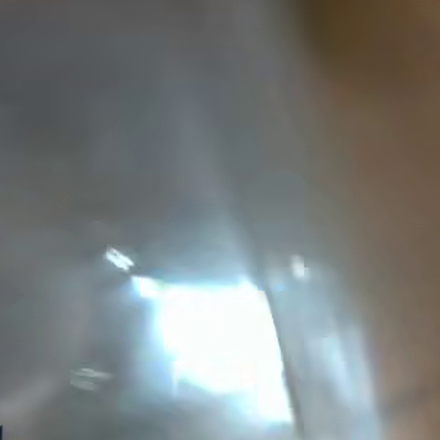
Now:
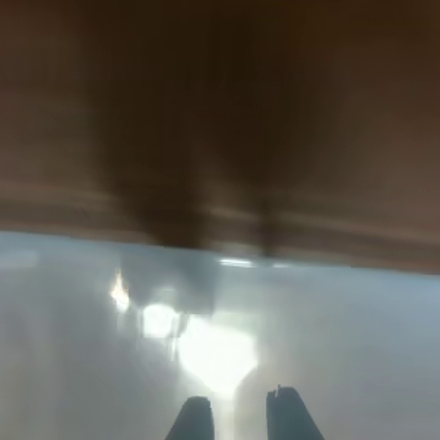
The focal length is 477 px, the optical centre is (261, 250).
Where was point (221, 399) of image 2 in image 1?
[168, 310]
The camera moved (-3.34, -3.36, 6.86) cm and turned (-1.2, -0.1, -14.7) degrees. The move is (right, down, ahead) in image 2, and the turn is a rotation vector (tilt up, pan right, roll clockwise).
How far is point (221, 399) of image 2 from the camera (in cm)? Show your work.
Match in image 1: (168, 310)
Lens distortion: small
Without the rotation = (168, 310) rotated by (1.2, 0.1, 14.7) degrees = (158, 275)
Disparity in y = 275 - 399 = -124 px
Pixels from centre = 275 - 250 = 25 px
Depth = (focal length * move down - pixels from centre * move ahead) / disparity = (477 * (-3.36) - 25 * 6.86) / (-124) = (-1602.72 - 171.5) / (-124) = -1774.22 / (-124) = 14.3 cm
